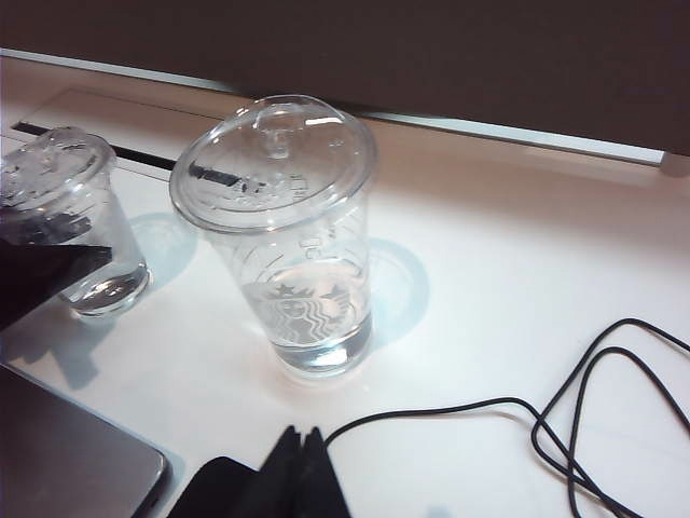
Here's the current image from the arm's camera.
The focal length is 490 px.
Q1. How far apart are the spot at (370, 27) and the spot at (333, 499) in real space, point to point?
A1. 399 mm

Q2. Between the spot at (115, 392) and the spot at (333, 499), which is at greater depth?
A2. the spot at (115, 392)

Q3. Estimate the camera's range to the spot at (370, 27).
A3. 405 mm

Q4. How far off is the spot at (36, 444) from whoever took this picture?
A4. 280 mm

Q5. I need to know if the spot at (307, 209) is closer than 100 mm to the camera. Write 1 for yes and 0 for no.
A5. 0

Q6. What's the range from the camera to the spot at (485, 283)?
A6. 344 mm

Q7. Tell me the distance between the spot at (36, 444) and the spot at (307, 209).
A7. 219 mm

